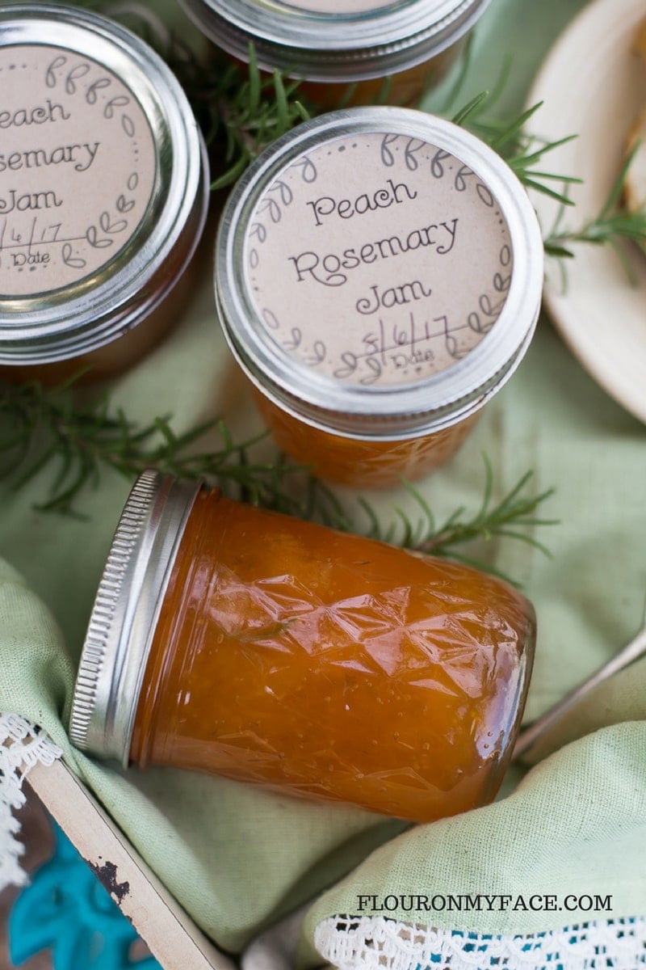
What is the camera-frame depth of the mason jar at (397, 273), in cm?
47.3
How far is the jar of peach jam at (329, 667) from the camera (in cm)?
47.9
